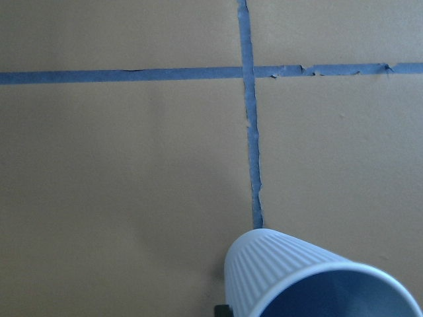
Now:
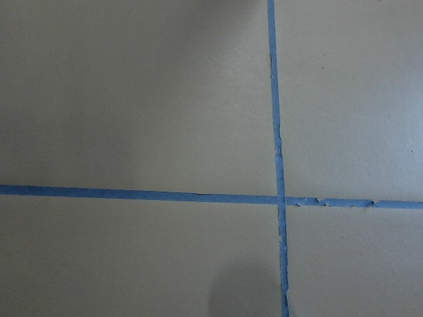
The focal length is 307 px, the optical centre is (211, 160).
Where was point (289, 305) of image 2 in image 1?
[264, 208]
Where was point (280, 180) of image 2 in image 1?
[246, 44]
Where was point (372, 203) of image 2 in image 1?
[386, 67]
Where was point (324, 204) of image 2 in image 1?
[313, 73]
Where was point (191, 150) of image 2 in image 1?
[113, 12]
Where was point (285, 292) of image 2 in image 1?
[257, 193]
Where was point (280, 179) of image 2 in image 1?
[246, 42]
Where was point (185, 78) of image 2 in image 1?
out of view
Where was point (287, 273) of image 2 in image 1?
[259, 167]
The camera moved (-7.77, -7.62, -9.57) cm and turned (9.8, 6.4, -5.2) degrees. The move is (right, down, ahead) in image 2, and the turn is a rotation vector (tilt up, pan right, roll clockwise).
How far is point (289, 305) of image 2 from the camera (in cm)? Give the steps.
In image 1: (264, 208)
Lens distortion: small
Corrected for the turn = (264, 208) rotated by (-9.8, -6.4, 5.2) degrees = (224, 266)
Disparity in x = 224 − 289 = -65 px
Pixels from centre = 224 − 211 = 13 px
Depth = (focal length × move right − pixels from centre × move ahead) / disparity = (307 × (-7.77) − 13 × (-9.57)) / (-65) = (-2385.39 − (-124.41)) / (-65) = -2260.98 / (-65) = 34.8 cm
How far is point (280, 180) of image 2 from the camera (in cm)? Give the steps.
In image 1: (246, 44)
Lens distortion: small
Corrected for the turn = (246, 44) rotated by (-9.8, -6.4, 5.2) degrees = (218, 103)
Disparity in y = 103 − 180 = -77 px
Pixels from centre = 103 − 160 = -57 px
Depth = (focal length × move down − pixels from centre × move ahead) / disparity = (307 × (-7.62) − (-57) × (-9.57)) / (-77) = (-2339.34 − 545.49) / (-77) = -2884.83 / (-77) = 37.5 cm
